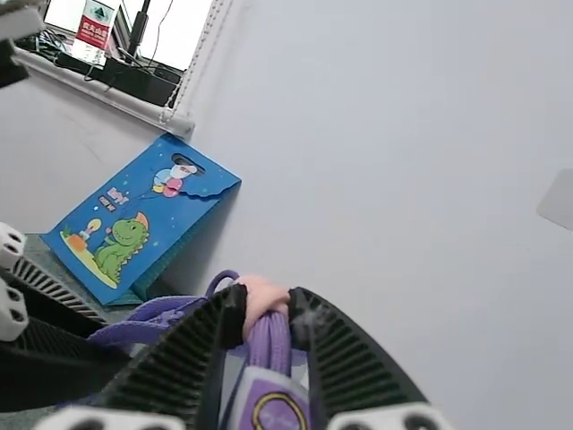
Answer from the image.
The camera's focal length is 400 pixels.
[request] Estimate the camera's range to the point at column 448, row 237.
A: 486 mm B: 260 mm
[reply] A
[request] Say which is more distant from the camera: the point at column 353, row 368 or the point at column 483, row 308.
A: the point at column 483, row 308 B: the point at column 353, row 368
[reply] A
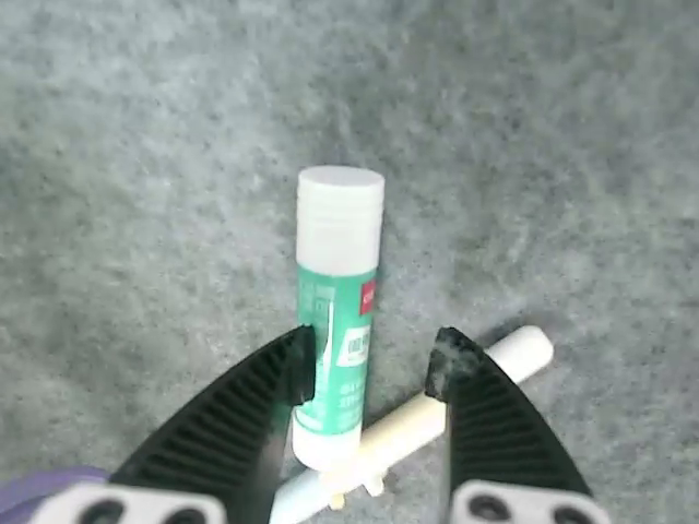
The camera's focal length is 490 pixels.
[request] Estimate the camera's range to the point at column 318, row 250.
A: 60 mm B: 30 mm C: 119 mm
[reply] C
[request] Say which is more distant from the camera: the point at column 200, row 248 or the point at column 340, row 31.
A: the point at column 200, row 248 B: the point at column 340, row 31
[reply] A
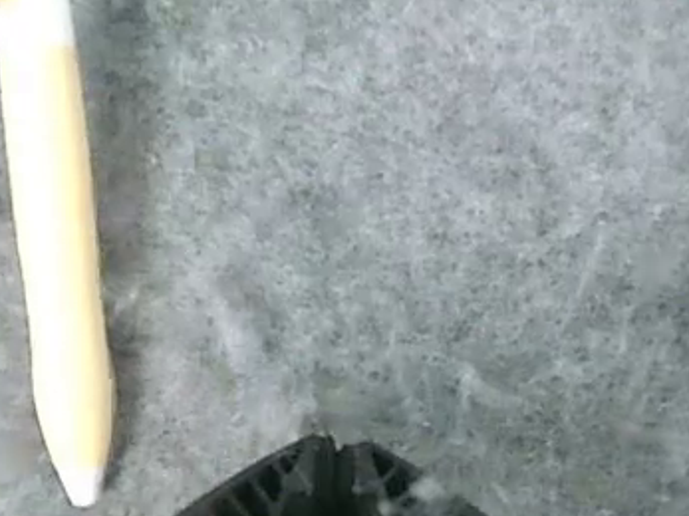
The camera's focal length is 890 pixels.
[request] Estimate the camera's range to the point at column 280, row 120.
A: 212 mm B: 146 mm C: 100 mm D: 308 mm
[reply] B
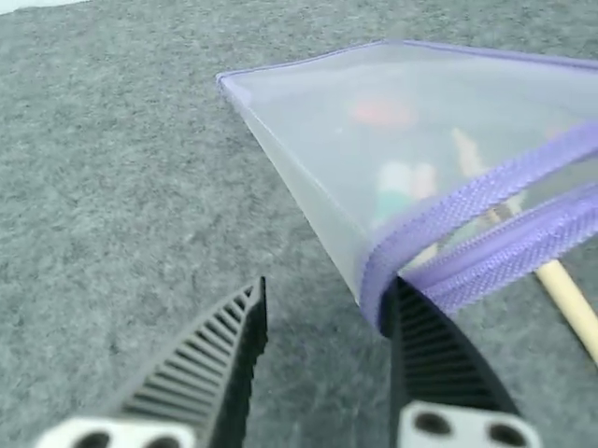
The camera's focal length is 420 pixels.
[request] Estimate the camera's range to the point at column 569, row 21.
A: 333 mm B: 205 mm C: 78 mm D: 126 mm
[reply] A
